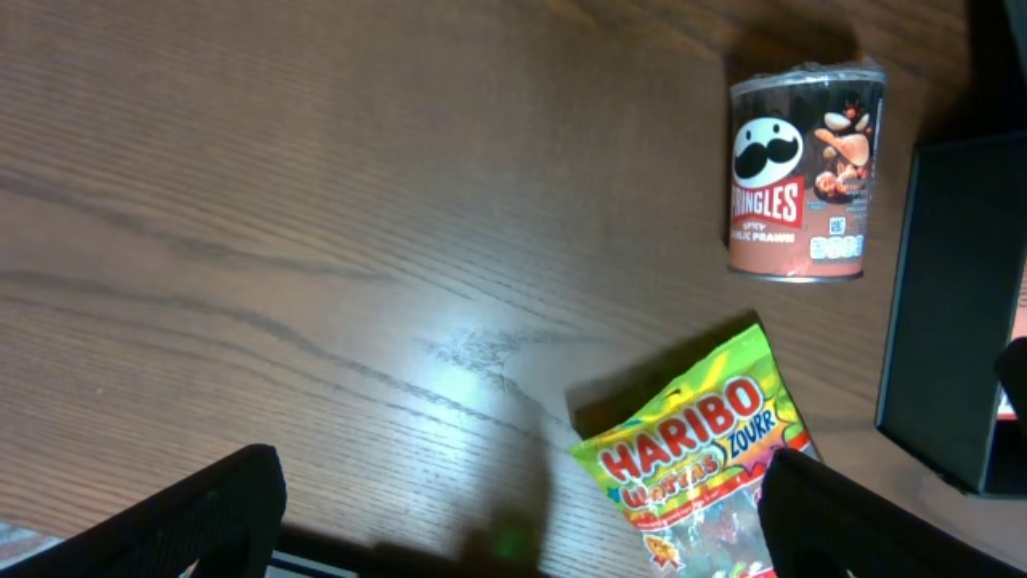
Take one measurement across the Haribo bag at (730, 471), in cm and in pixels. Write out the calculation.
Actual span ≈ 12.3 cm
Opposite edges: (642, 532), (800, 423)
Span in the image = √((800 − 642)² + (532 − 423)²) = 192 px
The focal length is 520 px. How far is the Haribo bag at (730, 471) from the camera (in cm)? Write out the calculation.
Depth = focal length × actual span / span in the image = 520 × 12.3 / 192 = 33.3 cm
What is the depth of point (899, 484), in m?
0.347
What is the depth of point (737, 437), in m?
0.324
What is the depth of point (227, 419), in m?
0.368
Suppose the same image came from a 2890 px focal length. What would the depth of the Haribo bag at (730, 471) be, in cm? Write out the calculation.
Depth = focal length × actual span / span in the image = 2890 × 12.3 / 192 = 185.1 cm
